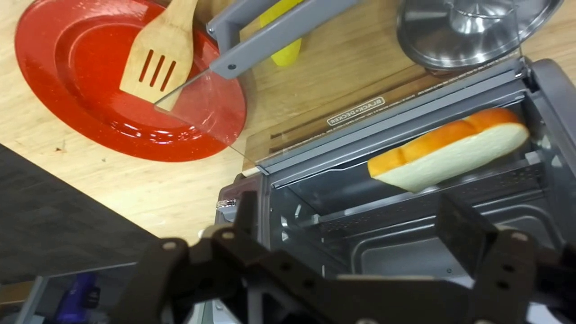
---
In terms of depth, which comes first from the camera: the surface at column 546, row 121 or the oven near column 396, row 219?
The surface at column 546, row 121
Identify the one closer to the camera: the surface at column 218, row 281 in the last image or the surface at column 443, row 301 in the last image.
The surface at column 443, row 301 in the last image
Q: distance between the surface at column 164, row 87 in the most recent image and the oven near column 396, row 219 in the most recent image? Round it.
Approximately 38 cm
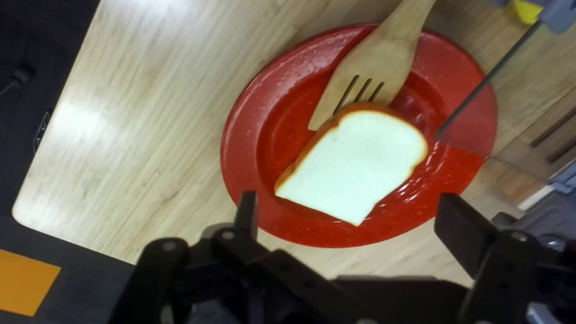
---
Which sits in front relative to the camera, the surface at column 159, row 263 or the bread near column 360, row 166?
The surface at column 159, row 263
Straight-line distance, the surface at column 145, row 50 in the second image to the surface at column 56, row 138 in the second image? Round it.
Approximately 14 cm
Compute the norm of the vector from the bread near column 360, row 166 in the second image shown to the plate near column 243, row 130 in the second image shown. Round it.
Approximately 11 cm
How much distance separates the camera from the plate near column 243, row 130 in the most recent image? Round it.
Approximately 30 cm
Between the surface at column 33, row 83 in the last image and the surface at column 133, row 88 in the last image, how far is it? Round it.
Approximately 111 cm
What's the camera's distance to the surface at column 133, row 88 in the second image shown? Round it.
Approximately 29 cm
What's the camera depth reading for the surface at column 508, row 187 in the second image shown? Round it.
Approximately 34 cm
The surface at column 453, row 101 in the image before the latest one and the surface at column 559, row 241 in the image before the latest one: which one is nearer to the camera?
The surface at column 453, row 101 in the image before the latest one
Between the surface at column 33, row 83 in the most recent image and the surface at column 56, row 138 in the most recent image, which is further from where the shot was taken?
The surface at column 33, row 83 in the most recent image
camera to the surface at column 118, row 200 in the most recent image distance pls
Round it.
Approximately 37 cm
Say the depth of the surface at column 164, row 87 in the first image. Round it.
Approximately 36 cm
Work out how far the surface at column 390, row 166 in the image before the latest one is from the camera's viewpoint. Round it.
Approximately 35 cm
